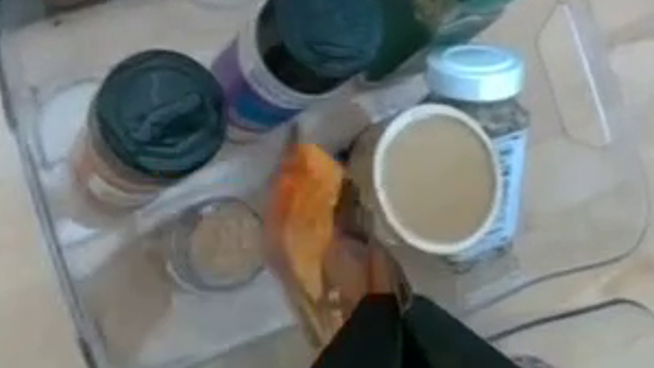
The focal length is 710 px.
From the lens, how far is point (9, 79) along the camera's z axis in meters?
0.312

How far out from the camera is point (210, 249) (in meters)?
0.282

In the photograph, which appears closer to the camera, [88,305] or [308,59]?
[308,59]

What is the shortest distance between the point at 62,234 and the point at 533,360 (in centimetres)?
26.4

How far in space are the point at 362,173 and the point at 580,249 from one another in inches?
9.18

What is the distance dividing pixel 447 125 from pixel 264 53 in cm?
7.5

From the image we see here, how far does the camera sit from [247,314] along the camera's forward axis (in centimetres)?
34.8

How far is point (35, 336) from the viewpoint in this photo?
307 mm

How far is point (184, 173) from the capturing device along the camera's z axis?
0.235 metres

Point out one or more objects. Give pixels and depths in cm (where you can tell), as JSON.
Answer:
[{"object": "orange snack packet", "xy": [310, 231]}, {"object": "black-lidded jar", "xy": [155, 116], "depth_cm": 23.2}, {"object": "clear spice bin", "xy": [55, 210]}, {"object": "dark-capped bottle", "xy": [321, 25], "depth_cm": 25.5}, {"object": "tan-lidded jar", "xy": [441, 177], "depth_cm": 27.0}]

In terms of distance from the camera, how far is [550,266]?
42.8 cm

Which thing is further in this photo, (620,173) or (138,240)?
(620,173)

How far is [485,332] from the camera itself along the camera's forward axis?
403 mm

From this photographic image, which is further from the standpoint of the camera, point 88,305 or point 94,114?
point 88,305

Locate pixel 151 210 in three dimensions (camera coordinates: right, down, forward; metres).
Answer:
(-0.084, 0.013, 0.336)

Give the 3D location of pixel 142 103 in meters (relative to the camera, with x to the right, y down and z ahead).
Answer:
(-0.060, -0.026, 0.231)

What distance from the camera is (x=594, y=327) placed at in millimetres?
435

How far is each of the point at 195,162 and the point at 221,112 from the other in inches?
0.81
